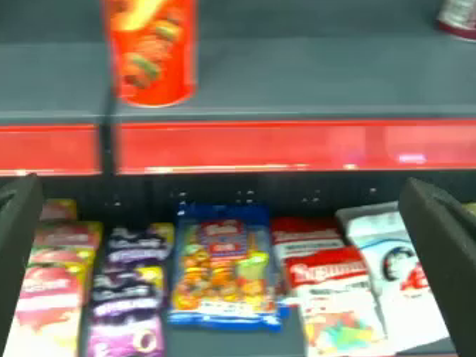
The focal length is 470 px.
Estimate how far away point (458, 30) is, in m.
0.464
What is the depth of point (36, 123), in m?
0.361
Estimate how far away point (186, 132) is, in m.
0.360
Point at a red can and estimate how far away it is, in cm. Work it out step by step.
Location: (148, 21)
Edges: (106, 28), (196, 28)
Apparent size = 196 - 106 = 90 px
True size: about 6.6 cm
Distance from the camera = focal length * true size / apparent size = 470 * 6.6 / 90 = 34.5 cm
